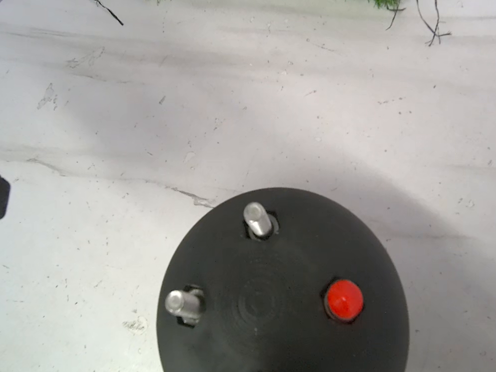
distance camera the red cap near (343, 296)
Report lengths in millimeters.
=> 105
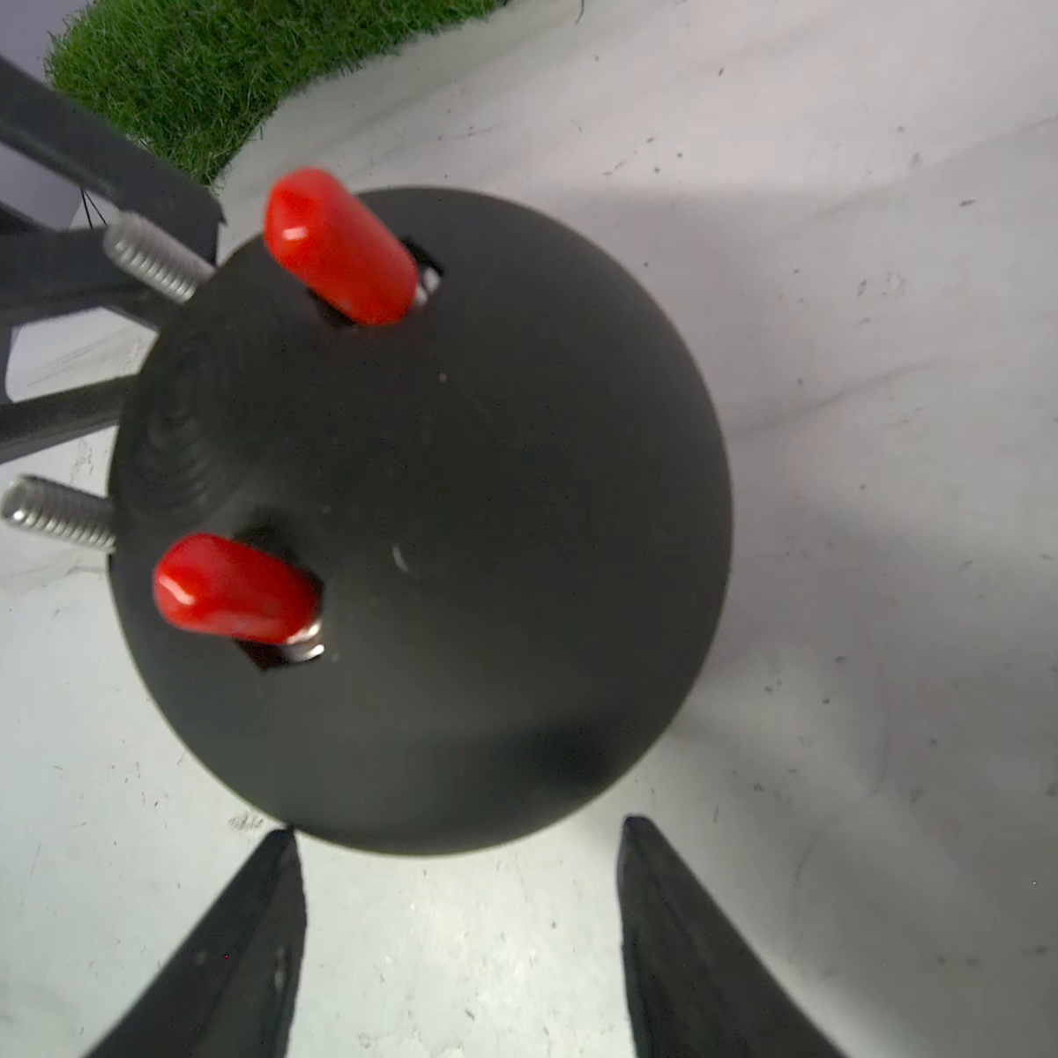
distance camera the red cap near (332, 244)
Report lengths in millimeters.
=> 71
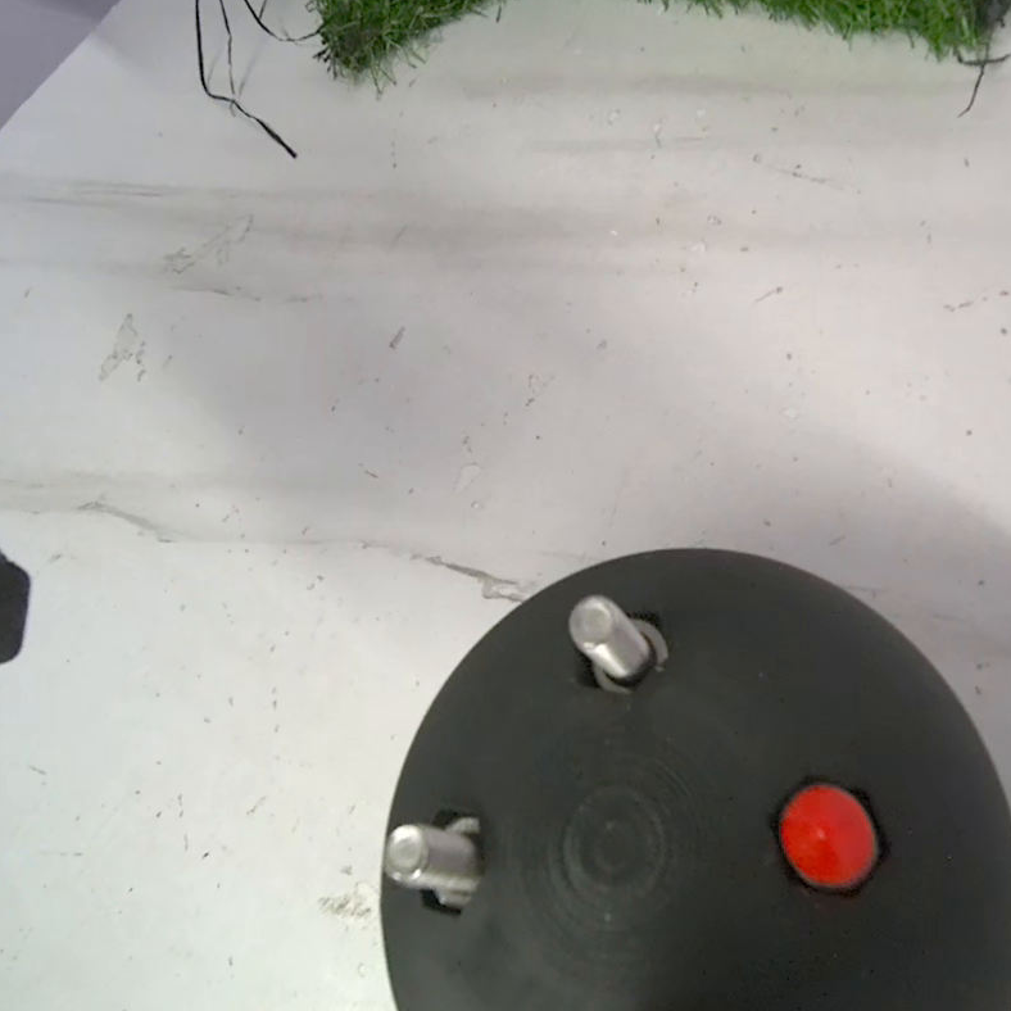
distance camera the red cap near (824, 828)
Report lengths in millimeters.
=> 105
